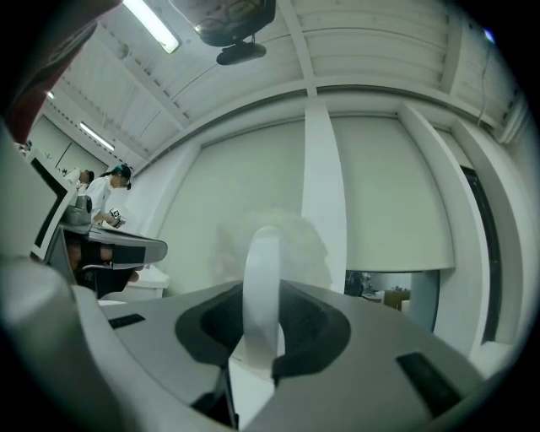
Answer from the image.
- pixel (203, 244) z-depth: 98.8 centimetres.
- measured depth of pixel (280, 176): 100.2 centimetres.
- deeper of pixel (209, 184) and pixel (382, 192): Pixel (209, 184).
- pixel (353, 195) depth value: 74.0 centimetres.
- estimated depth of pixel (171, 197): 144.0 centimetres.
